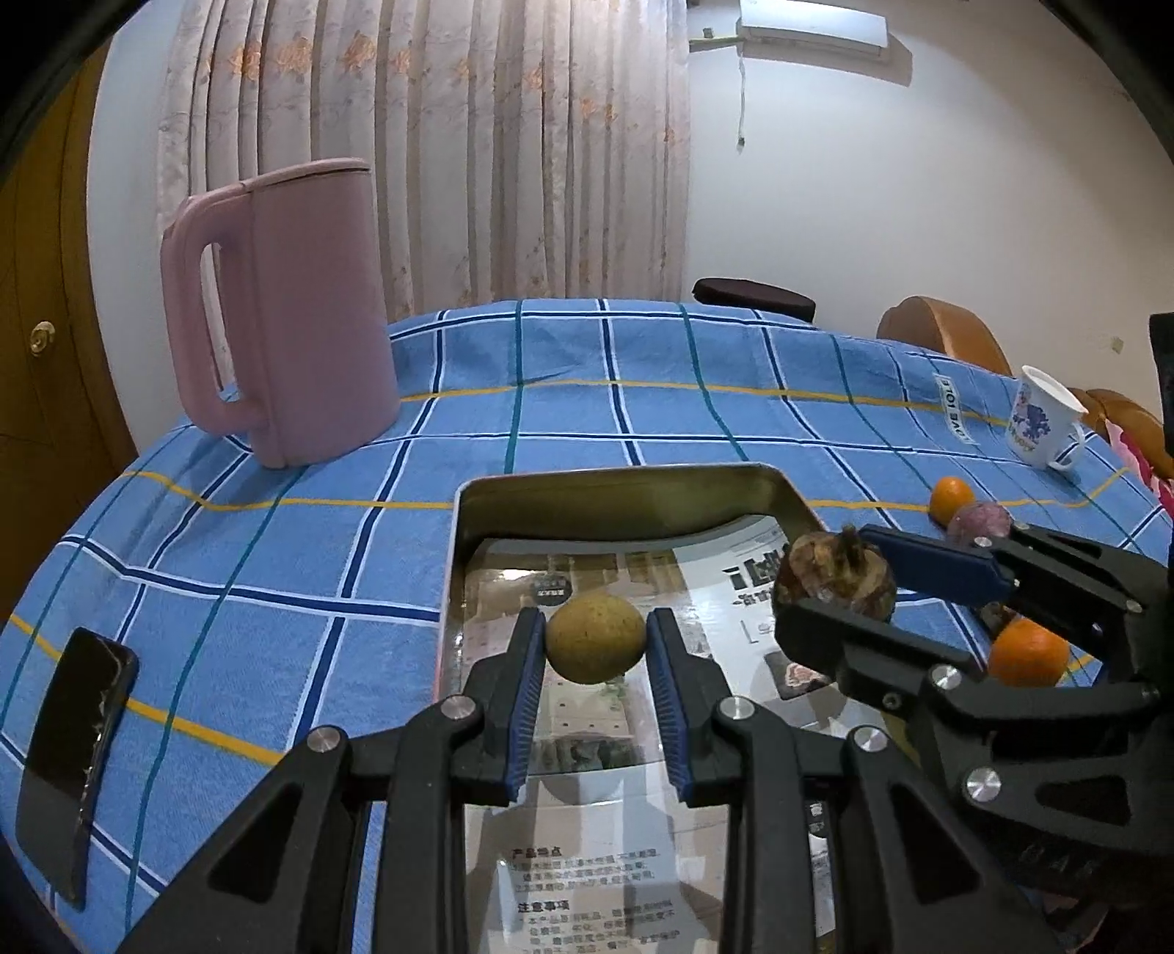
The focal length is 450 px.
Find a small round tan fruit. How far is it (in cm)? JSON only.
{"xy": [596, 639], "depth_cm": 10.7}
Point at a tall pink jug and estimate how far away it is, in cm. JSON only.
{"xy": [294, 316], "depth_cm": 23.0}
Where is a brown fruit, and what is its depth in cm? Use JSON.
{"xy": [837, 577], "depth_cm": 10.7}
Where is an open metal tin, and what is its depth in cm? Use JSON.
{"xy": [610, 489], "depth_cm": 20.1}
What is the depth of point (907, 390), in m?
0.380
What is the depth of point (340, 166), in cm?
19.5
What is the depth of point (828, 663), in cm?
9.7
